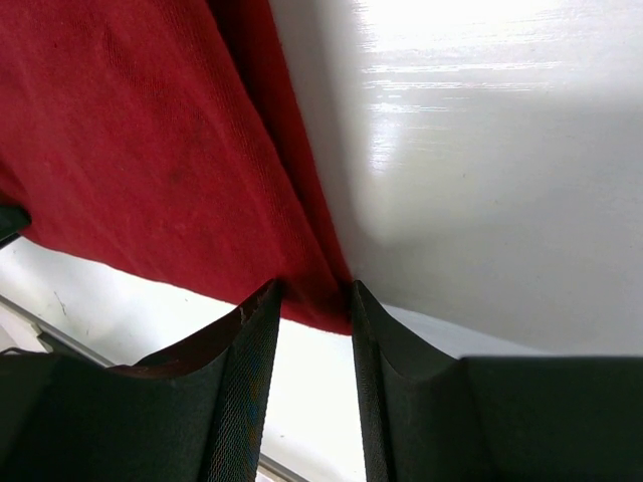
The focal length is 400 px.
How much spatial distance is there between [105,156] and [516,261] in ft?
0.576

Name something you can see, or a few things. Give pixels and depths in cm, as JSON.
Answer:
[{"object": "red cloth", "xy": [131, 131], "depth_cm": 15.8}]

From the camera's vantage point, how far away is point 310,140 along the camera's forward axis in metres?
0.124

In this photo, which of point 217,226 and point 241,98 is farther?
point 217,226

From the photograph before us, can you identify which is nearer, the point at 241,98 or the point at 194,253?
the point at 241,98

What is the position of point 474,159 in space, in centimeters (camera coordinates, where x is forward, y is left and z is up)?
(10.1, -3.7, 2.0)

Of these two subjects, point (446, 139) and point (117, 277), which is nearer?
point (446, 139)

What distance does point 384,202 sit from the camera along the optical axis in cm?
12.3

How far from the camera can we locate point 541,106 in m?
0.087

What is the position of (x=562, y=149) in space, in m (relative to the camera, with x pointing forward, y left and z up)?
(0.089, -0.053, 0.020)

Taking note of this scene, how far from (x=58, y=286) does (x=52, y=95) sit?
26.7cm

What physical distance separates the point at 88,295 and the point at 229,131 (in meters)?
0.289

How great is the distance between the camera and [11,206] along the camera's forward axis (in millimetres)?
258

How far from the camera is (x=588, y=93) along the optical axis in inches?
3.19

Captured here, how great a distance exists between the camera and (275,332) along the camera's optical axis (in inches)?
5.73

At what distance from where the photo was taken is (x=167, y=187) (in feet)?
0.546

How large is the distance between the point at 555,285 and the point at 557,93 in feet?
0.170

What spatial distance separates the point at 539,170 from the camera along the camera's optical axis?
94mm
